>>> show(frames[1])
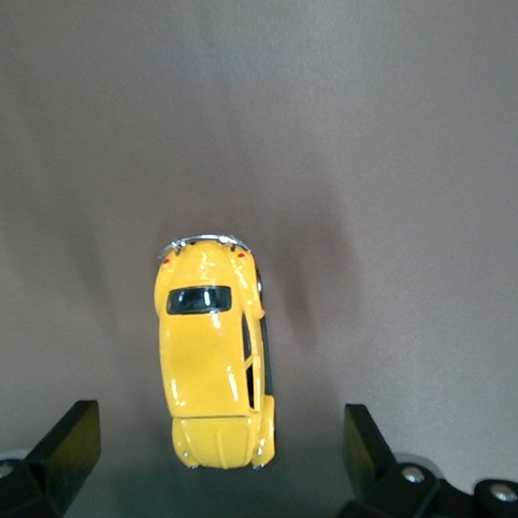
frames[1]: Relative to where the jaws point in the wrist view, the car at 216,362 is 20 millimeters up.
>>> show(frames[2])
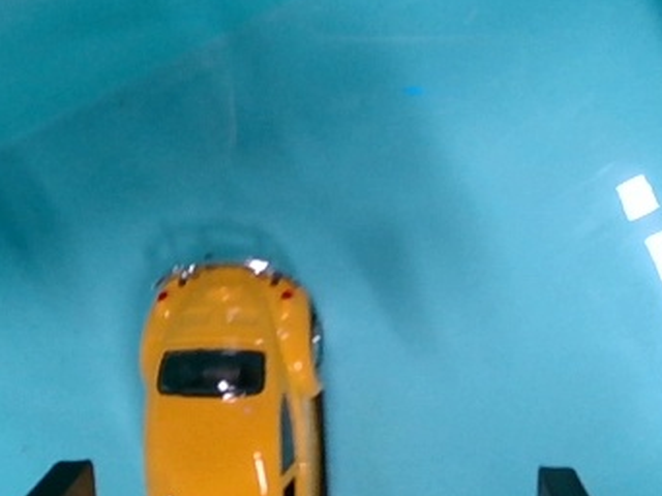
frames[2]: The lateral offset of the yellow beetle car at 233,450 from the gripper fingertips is 23 millimeters left.
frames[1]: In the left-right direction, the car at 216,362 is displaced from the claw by 4 millimeters left.
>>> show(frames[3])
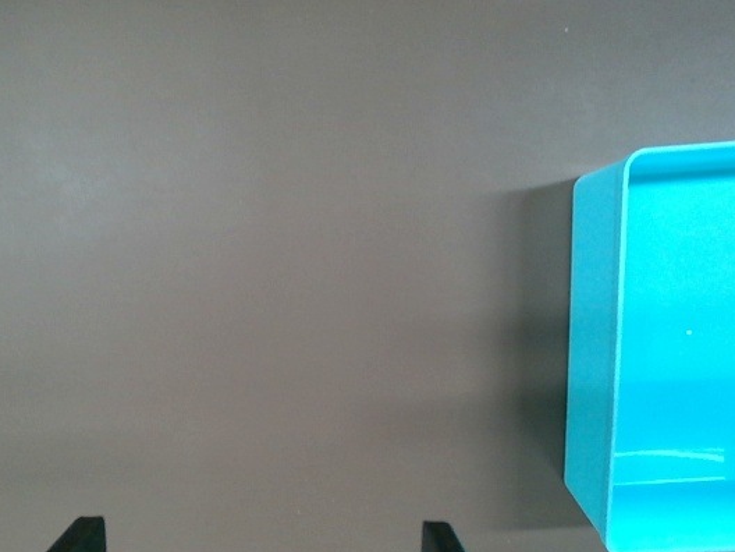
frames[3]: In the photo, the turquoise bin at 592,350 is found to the right of the gripper.
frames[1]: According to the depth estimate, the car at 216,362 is 164 millimeters from the camera.
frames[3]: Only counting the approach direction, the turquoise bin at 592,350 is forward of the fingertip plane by 293 millimeters.
